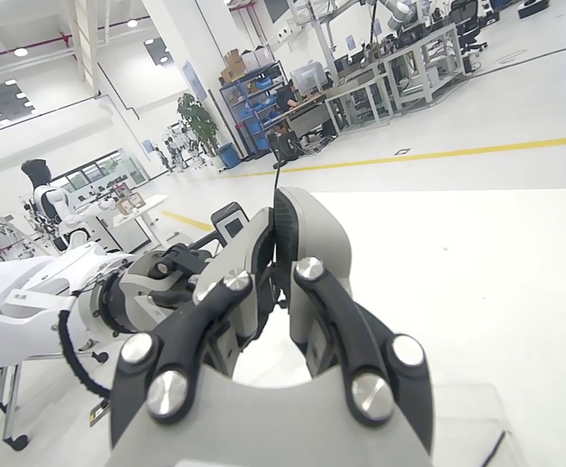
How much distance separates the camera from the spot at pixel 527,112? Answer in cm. approx. 217.6 centimeters
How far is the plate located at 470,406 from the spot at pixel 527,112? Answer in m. approx. 2.880 meters
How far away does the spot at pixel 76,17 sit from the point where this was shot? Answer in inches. approx. 182.8 inches
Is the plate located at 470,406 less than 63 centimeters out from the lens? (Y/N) Y
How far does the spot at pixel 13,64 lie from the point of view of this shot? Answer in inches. approx. 201.0 inches
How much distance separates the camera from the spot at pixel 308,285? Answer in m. approx. 0.084 meters
